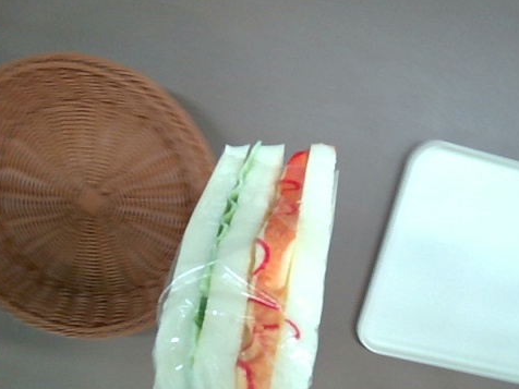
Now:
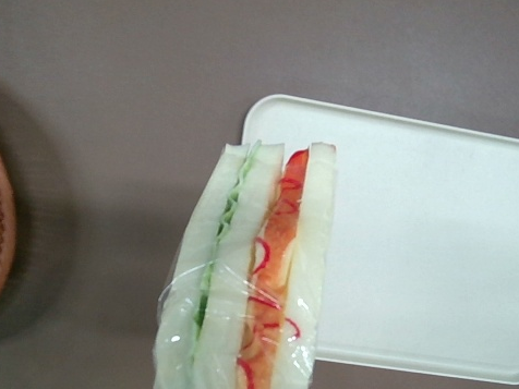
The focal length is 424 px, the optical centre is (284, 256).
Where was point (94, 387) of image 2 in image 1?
hidden
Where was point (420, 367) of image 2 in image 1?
[517, 378]
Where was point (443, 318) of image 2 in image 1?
out of view
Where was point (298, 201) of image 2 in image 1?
moved
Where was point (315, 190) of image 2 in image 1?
moved
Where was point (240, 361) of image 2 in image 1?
moved
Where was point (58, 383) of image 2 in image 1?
hidden
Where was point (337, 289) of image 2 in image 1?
[459, 306]
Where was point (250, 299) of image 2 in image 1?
moved
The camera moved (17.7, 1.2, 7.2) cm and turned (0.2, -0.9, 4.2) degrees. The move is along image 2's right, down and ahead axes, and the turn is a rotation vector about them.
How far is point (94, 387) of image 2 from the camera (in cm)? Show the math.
Same point in image 1: hidden, so can't triangulate
Depth ≈ 48.0 cm
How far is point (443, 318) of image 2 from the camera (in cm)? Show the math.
Same point in image 1: out of view, so can't triangulate
Depth ≈ 47.4 cm
